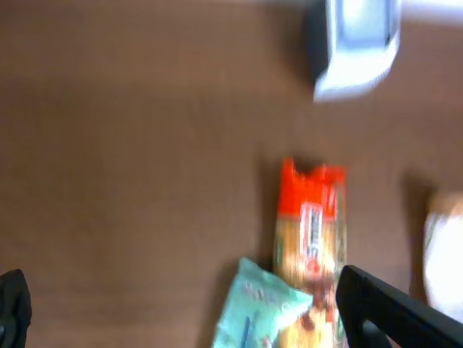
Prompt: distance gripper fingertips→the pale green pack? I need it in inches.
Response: 10.4 in

